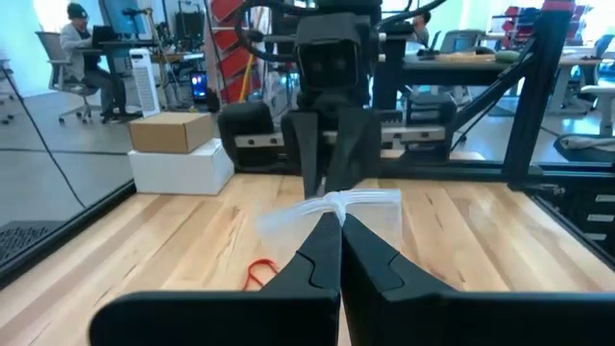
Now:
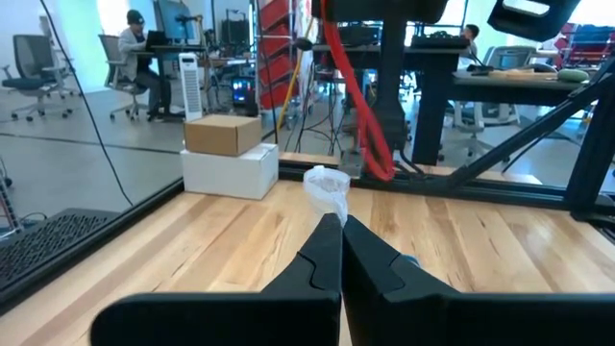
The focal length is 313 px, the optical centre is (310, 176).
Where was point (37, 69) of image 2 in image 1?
out of view
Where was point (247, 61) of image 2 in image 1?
[204, 55]
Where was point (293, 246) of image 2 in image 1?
[249, 238]
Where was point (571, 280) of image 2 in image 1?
[504, 245]
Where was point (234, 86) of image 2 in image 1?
[193, 81]
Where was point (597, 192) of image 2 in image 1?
[528, 163]
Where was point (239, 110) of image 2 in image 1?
[200, 105]
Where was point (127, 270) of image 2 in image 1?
[75, 278]
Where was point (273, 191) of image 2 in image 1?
[229, 185]
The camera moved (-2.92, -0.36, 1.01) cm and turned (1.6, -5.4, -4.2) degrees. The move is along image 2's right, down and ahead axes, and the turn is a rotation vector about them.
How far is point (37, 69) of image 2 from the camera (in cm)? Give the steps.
In image 1: out of view, so can't triangulate
Depth ≈ 431.2 cm
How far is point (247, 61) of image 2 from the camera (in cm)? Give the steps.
In image 1: (204, 55)
Lens distortion: small
With the camera's turn undone = (204, 55) rotated by (-1.6, 5.4, 4.2) degrees = (245, 62)
Parallax in x = 245 − 247 = -2 px, too small to triangulate
Depth ≈ 419.4 cm
